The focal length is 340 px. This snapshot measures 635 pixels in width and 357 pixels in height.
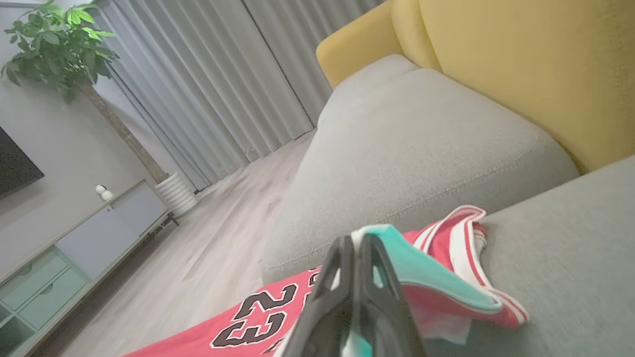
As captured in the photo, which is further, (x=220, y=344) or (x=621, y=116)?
(x=621, y=116)

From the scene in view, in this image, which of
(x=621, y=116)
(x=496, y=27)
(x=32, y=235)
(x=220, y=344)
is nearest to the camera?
(x=220, y=344)

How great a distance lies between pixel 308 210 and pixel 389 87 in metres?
0.837

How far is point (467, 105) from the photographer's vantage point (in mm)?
722

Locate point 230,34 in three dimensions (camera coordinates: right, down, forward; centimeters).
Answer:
(-85.8, -143.1, 368.9)

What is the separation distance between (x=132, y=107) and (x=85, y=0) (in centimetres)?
108.1

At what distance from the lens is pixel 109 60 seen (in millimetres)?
3218

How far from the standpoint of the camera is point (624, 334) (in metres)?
0.161

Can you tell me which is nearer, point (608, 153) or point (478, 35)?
point (608, 153)

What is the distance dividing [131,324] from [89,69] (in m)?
2.407

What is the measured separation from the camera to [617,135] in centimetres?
40.8

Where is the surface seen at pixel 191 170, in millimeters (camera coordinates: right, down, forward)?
(-1495, -82, 4269)

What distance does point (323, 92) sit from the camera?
12.413 ft

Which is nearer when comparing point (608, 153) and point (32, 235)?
point (608, 153)

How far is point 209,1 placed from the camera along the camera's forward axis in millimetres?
3611

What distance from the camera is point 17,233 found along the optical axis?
2354mm

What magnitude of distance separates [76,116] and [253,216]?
85.62 inches

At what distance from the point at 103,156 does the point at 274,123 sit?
5.449 feet

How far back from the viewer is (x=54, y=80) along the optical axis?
3.108 m

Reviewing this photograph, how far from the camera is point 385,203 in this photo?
0.552 meters

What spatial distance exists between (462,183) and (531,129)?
0.157m

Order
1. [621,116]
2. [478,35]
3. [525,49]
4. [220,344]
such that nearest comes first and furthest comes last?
[220,344] < [621,116] < [525,49] < [478,35]

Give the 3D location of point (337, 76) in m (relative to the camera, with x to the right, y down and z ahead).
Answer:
(0.170, -0.824, 2.863)
